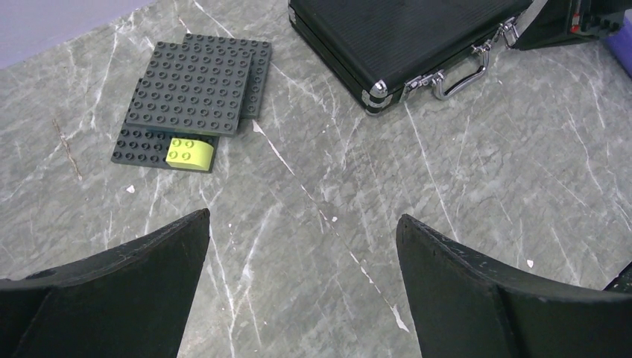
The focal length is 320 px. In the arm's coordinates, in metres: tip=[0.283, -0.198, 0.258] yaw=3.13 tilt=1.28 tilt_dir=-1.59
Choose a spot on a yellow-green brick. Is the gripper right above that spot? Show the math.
Yellow-green brick: at (189, 156)
Where the gripper would land: (301, 277)
Error right in the image ≈ -0.140 m
Error up in the image ≈ 0.134 m
Image right, in the arm's axes = (cos(yaw), sin(yaw)) = (cos(3.13), sin(3.13)) = (-1.000, 0.012)
Image up, in the arm's axes = (-sin(yaw), cos(yaw)) = (-0.012, -1.000)
Move = error right × image right + error up × image up = -0.140 × (-1.000, 0.012) + 0.134 × (-0.012, -1.000) = (0.138, -0.136) m
New position = tip + move = (0.283, -0.198) + (0.138, -0.136) = (0.421, -0.334) m
Distance to move = √(0.138² + (-0.136)²) = 0.194 m
Lined up (within 0.02 m)? 0.194 ≥ 0.02, so no
